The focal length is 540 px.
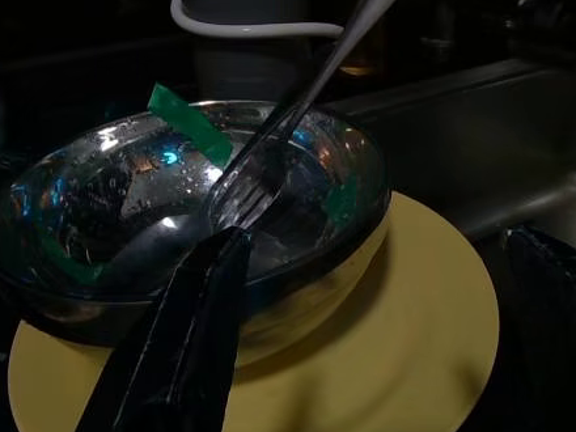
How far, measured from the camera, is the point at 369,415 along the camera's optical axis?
0.694 feet

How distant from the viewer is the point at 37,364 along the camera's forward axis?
0.243m

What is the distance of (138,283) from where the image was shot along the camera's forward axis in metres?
0.239

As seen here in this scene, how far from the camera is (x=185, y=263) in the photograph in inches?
3.72

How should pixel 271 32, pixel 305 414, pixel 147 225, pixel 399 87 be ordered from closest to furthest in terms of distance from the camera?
1. pixel 305 414
2. pixel 147 225
3. pixel 271 32
4. pixel 399 87

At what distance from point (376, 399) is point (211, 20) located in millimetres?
344

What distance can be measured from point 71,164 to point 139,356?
0.205 m

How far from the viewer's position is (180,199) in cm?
27.7

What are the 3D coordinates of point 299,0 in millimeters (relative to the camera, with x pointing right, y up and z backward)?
(9, 185, -450)

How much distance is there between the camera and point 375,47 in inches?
21.24

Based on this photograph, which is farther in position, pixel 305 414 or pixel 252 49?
pixel 252 49

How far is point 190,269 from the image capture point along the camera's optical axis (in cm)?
9.3

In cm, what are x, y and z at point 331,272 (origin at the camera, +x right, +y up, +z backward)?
(1.6, -2.1, -20.0)

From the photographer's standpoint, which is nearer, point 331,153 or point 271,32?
point 331,153

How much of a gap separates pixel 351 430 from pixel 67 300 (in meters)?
0.113

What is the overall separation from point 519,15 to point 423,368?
0.145m

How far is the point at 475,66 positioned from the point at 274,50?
10.56 inches

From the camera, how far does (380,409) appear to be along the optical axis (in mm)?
213

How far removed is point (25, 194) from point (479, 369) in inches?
7.96

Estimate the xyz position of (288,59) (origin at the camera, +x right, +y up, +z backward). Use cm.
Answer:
(0.0, 13.8, -46.8)

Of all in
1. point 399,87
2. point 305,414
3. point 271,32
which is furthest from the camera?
point 399,87

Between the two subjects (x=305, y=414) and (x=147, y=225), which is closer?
(x=305, y=414)

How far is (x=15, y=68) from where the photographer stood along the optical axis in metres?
0.496
